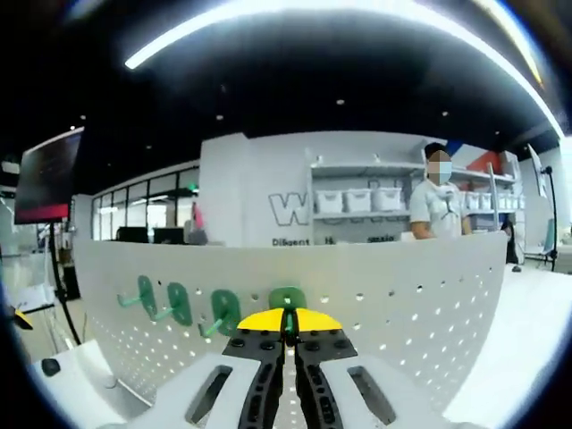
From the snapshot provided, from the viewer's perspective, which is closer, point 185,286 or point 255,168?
point 185,286

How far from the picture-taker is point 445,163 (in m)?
0.941

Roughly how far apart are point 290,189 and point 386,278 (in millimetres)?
2640

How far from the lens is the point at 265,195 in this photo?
2.757 m

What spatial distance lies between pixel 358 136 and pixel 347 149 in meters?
0.319

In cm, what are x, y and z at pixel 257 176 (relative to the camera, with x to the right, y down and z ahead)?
(-47.4, -67.3, 278.1)

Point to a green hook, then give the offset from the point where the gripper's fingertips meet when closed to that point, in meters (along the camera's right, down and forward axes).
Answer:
(287, 300), offset (-0.013, 0.001, 0.000)

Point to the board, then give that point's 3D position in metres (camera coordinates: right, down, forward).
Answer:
(393, 304), at (0.081, 0.065, 0.121)

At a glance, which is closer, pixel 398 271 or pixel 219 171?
pixel 398 271

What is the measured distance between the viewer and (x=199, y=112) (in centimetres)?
205.7

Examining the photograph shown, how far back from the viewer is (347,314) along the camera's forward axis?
0.125 m

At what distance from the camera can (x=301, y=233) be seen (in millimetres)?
2673

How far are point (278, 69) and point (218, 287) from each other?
7.029 feet

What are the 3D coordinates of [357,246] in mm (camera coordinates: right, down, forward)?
(48, 18, 127)

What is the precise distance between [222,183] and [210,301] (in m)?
2.788

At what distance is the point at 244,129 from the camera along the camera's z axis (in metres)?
2.619

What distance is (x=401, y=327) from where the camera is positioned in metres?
0.119

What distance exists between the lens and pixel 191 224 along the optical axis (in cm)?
254.4

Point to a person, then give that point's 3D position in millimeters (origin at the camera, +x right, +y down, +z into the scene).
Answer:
(433,207), at (950, -88, 990)

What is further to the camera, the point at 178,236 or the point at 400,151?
the point at 178,236
